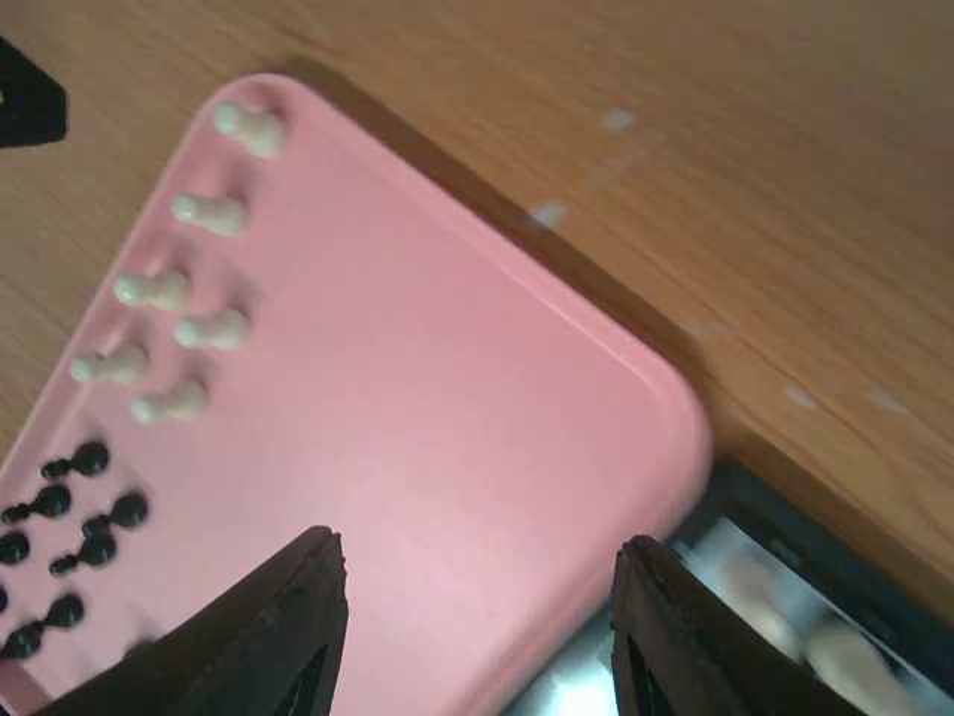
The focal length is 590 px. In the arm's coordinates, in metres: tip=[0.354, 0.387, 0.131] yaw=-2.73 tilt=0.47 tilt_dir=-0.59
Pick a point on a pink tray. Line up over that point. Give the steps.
Pink tray: pixel (425, 399)
Spot straight below the gripper: (570, 438)
Gap right in the image ≈ -0.053 m
Gap up in the image ≈ 0.012 m
Image right, in the arm's axes = (cos(yaw), sin(yaw)) = (cos(-2.73), sin(-2.73)) = (-0.916, -0.400)
Image up, in the arm's axes = (-sin(yaw), cos(yaw)) = (0.400, -0.916)
Move = gap right * image right + gap up * image up = -0.053 * (-0.916, -0.400) + 0.012 * (0.400, -0.916) = (0.053, 0.010) m
Target = tip + move = (0.354, 0.387) + (0.053, 0.010) = (0.407, 0.397) m
Distance to move = sqrt(0.053^2 + 0.010^2) = 0.054 m
Already lined up (within 0.02 m)? 0.054 >= 0.02, so no
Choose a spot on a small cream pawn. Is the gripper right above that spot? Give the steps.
Small cream pawn: pixel (260, 130)
Spot straight below the gripper: (570, 438)
Gap right in the image ≈ -0.109 m
Gap up in the image ≈ 0.108 m
Image right, in the arm's axes = (cos(yaw), sin(yaw)) = (cos(-2.73), sin(-2.73)) = (-0.916, -0.400)
Image up, in the arm's axes = (-sin(yaw), cos(yaw)) = (0.400, -0.916)
Move = gap right * image right + gap up * image up = -0.109 * (-0.916, -0.400) + 0.108 * (0.400, -0.916) = (0.143, -0.055) m
Target = tip + move = (0.354, 0.387) + (0.143, -0.055) = (0.497, 0.332) m
Distance to move = sqrt(0.143^2 + (-0.055)^2) = 0.153 m
Lined up (within 0.02 m)? 0.153 >= 0.02, so no
